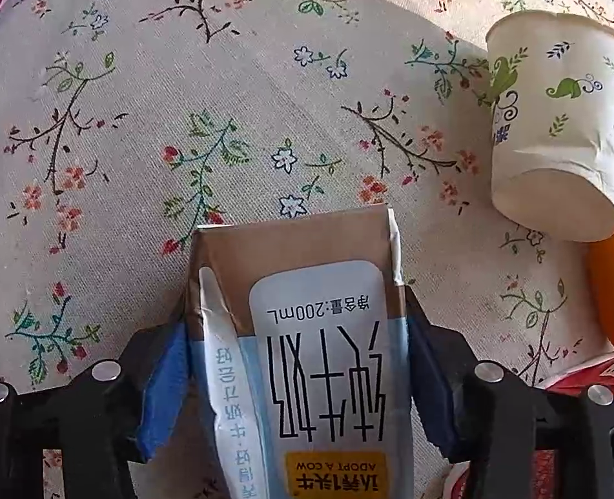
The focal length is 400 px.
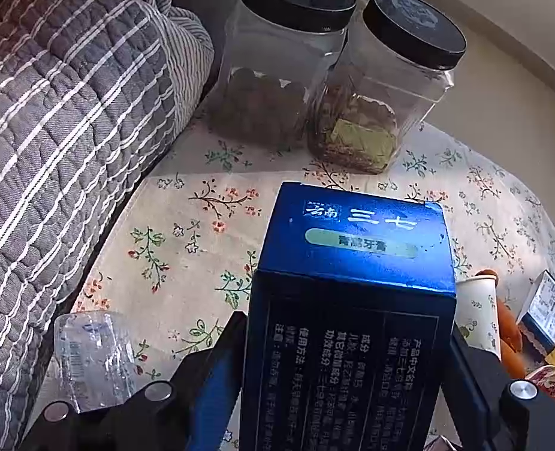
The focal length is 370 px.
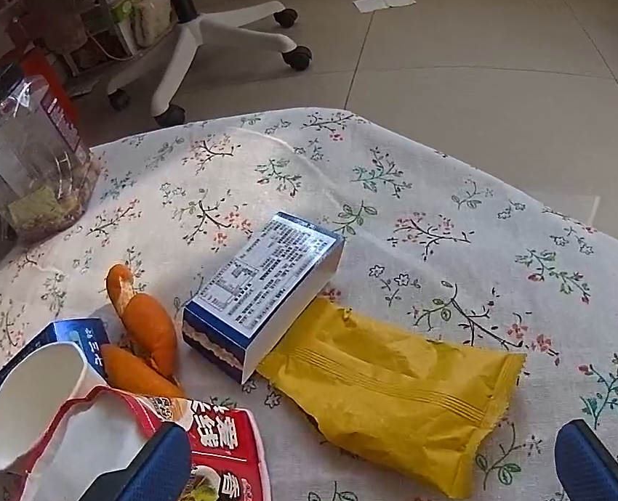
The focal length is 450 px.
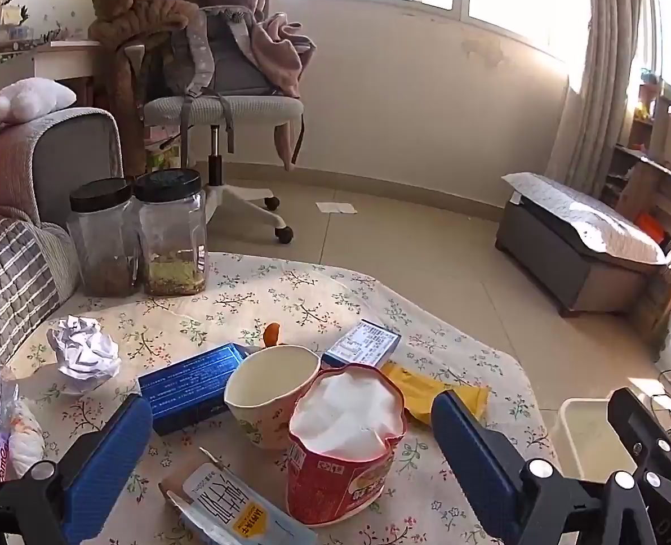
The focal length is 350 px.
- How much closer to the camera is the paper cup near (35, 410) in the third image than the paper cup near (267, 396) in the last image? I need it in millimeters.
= 71
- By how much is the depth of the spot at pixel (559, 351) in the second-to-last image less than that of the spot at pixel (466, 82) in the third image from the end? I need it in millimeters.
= 855
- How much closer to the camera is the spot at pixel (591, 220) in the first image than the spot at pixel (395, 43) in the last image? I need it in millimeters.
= 1332
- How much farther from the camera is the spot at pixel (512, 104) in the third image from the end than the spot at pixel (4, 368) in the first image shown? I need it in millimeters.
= 975
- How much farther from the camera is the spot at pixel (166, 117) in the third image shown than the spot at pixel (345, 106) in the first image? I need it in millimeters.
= 797
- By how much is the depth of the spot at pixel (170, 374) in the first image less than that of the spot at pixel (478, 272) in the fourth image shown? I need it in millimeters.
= 1159
